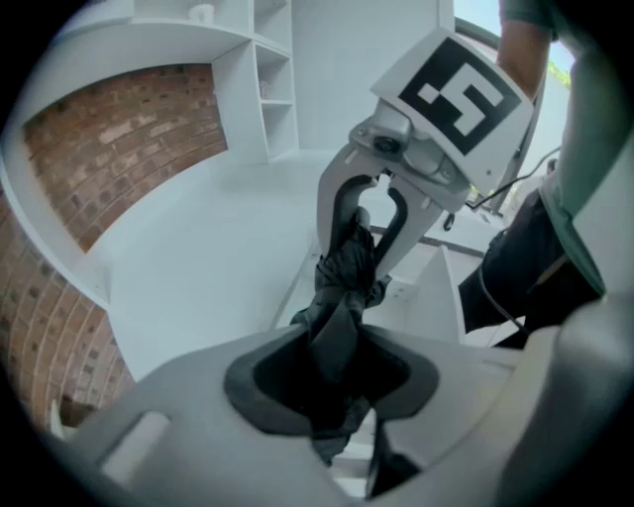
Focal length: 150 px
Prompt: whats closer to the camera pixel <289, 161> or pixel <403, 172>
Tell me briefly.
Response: Of the two, pixel <289, 161> and pixel <403, 172>, the one nearest the camera is pixel <403, 172>.

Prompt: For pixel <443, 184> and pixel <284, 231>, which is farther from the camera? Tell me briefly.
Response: Between pixel <284, 231> and pixel <443, 184>, the one that lies farther from the camera is pixel <284, 231>.

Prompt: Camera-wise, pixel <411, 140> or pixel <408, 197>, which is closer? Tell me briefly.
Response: The nearer to the camera, of pixel <411, 140> and pixel <408, 197>, is pixel <411, 140>.

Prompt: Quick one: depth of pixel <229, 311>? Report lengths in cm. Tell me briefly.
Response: In camera coordinates, pixel <229, 311> has a depth of 18.4 cm.

